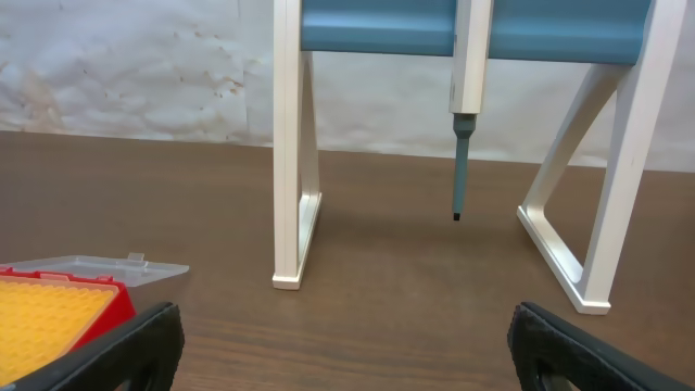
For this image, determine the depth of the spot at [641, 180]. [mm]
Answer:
561 mm, roughly.
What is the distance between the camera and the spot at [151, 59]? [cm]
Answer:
Somewhere near 59 cm.
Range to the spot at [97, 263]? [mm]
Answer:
It's roughly 362 mm from the lens.
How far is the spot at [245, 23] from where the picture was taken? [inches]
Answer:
Looks like 22 in.
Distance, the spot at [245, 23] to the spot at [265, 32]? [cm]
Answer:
Around 3 cm.
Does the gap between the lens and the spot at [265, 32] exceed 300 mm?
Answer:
Yep
